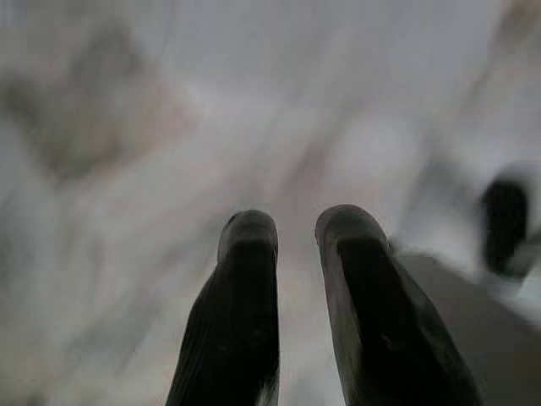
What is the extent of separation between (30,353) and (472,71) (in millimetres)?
1085

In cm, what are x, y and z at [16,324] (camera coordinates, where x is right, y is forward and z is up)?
(-60.3, 80.1, -28.3)

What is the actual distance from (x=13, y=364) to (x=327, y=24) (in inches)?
40.10

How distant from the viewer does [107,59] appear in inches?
24.24

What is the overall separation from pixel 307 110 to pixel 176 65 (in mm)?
243

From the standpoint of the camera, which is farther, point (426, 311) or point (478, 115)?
point (478, 115)

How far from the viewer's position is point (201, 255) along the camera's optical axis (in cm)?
63.6

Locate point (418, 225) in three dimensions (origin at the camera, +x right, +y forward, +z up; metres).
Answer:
(0.249, 0.589, -0.038)

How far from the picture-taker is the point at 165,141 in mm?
617

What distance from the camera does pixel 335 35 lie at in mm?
566

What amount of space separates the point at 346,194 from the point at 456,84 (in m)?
0.25

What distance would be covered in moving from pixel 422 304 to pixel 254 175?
55.4 centimetres

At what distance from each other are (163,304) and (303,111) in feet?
1.46

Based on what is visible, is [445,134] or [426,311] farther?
[445,134]

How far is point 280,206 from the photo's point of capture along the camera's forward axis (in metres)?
0.61

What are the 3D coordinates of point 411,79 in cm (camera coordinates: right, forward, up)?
(22.6, 56.2, 20.5)

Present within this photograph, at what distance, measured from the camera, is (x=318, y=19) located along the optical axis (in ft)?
1.86

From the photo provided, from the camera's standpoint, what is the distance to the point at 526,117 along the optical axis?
0.55 meters

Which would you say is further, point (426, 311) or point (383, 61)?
point (383, 61)

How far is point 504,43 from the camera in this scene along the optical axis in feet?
1.79

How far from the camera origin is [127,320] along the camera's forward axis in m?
0.69
